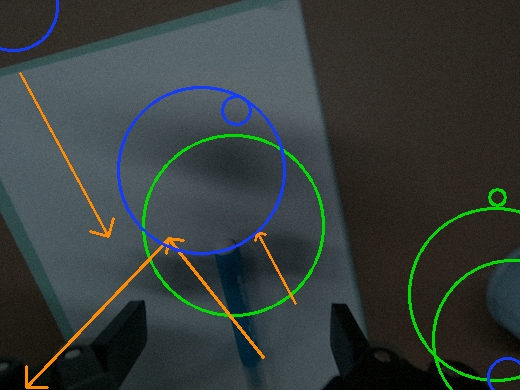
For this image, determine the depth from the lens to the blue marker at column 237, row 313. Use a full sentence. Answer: From the viewpoint of this photo, the blue marker at column 237, row 313 is 221 millimeters away.
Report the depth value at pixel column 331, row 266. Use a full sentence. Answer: The distance between the lens and pixel column 331, row 266 is 228 millimeters.
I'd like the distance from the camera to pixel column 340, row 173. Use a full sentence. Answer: The z-distance from the camera to pixel column 340, row 173 is 212 millimeters.
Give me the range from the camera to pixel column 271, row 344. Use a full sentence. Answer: Looking through the camera, pixel column 271, row 344 is about 242 millimeters away.
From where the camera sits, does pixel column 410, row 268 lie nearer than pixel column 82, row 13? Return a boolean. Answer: False
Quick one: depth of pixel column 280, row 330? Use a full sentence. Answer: The distance between the lens and pixel column 280, row 330 is 239 millimeters.
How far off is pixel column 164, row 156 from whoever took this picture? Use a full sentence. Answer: In this image, the depth of pixel column 164, row 156 is roughly 204 millimeters.
